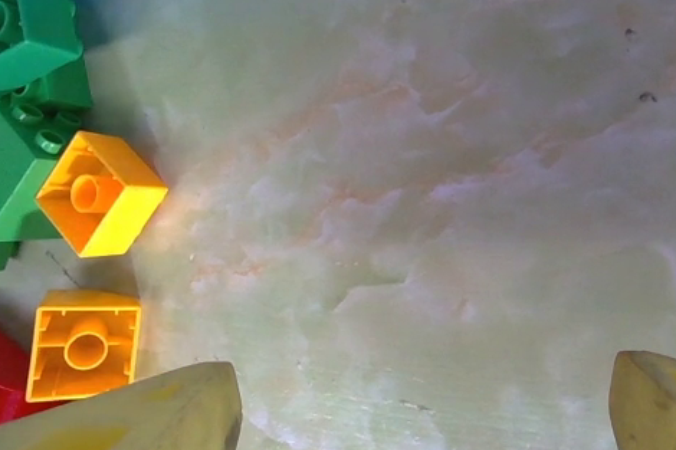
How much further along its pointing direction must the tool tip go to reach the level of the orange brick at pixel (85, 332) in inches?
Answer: 3.1 inches
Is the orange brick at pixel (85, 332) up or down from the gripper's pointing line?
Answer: down
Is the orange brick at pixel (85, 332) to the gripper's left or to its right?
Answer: left
